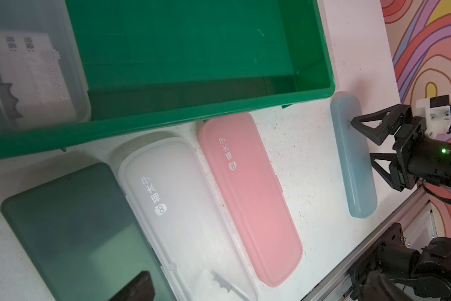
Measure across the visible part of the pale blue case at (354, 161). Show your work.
True size ~ 21.6 cm
Opposite edges: (343, 96), (365, 217)
Size in pixels = sqrt((365 - 343)**2 + (217 - 96)**2) = 123 px
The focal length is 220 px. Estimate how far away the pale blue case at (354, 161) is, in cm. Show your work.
Depth = focal length * true size / size in pixels = 220 * 21.6 / 123 = 38.6 cm
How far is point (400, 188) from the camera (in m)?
0.388
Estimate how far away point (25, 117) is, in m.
0.159
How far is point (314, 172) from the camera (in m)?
0.361
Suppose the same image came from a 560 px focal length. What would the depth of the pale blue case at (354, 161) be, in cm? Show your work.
Depth = focal length * true size / size in pixels = 560 * 21.6 / 123 = 98.3 cm
